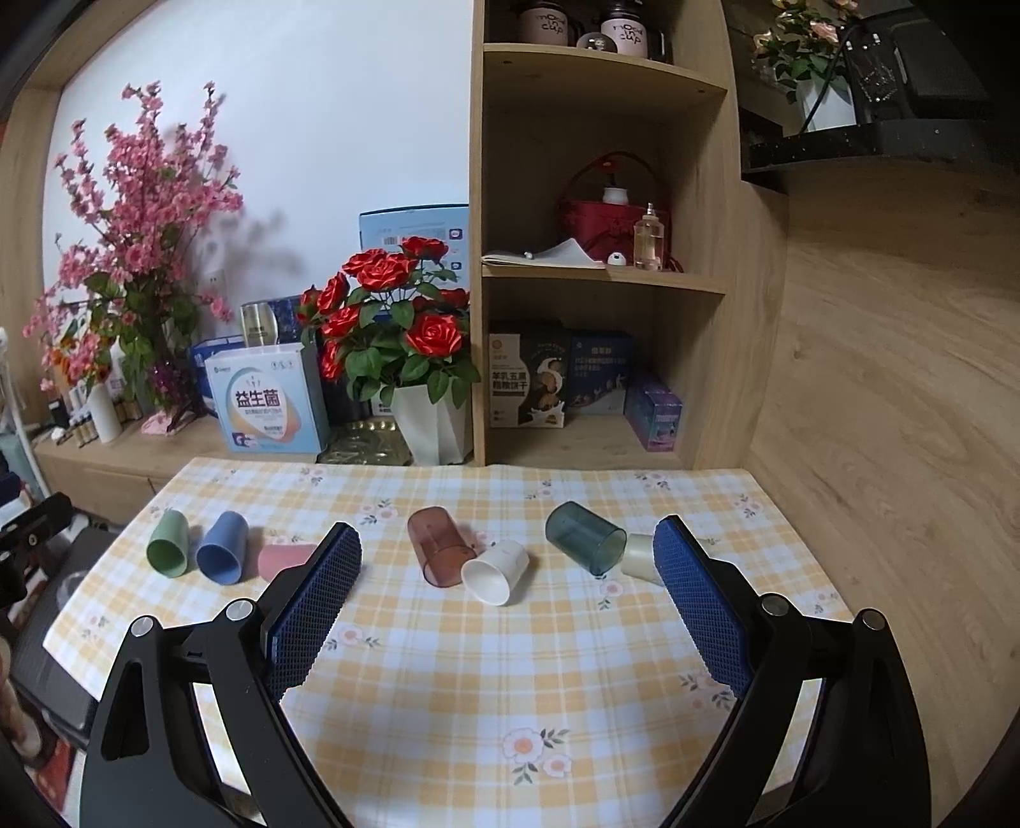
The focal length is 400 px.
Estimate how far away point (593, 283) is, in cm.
88.9
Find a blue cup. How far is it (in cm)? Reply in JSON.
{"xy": [221, 556], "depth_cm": 44.2}
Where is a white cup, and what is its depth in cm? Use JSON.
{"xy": [490, 576], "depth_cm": 44.4}
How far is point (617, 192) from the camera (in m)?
0.690
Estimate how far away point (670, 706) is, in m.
0.296
